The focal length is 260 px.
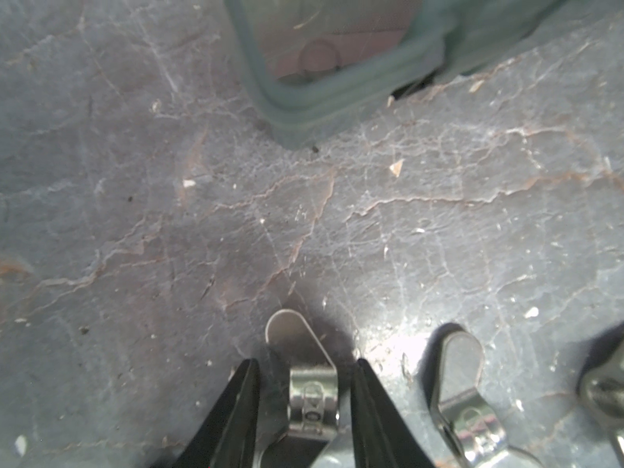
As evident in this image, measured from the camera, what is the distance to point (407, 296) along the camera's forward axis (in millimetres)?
102

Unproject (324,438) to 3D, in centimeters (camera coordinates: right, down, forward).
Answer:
(0.4, 6.6, 9.3)

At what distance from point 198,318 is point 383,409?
0.067 metres

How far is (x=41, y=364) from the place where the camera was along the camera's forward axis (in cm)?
9.2

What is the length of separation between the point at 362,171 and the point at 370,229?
2.0 cm

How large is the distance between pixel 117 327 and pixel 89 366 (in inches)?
0.66

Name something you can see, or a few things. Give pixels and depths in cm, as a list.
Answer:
- silver wing nut (313, 390): 9.0 cm

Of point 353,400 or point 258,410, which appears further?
point 258,410

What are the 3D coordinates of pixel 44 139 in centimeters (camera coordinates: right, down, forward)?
(-9.4, -3.1, 8.7)

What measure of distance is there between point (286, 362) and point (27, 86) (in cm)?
13.0

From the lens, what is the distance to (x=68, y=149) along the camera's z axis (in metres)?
0.088

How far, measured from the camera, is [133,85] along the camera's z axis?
8.9 cm

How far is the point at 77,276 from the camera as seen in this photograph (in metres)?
0.091

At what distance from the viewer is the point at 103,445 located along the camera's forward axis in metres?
0.095

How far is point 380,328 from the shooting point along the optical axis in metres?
0.102

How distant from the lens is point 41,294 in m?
0.090

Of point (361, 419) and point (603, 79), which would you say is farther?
point (603, 79)
